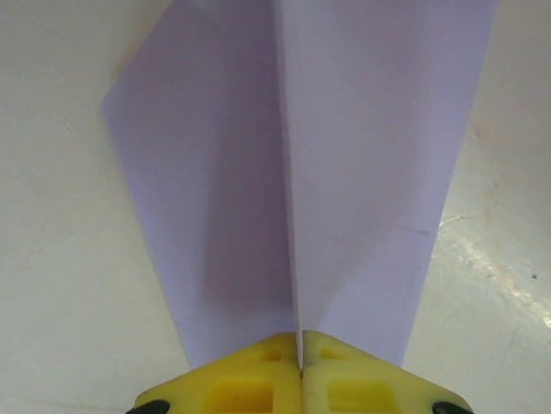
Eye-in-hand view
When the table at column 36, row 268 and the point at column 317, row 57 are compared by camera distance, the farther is the point at column 317, row 57.
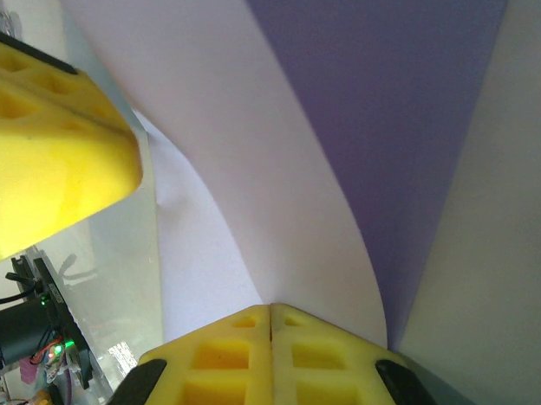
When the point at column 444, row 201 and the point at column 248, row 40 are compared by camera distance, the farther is the point at column 248, row 40.
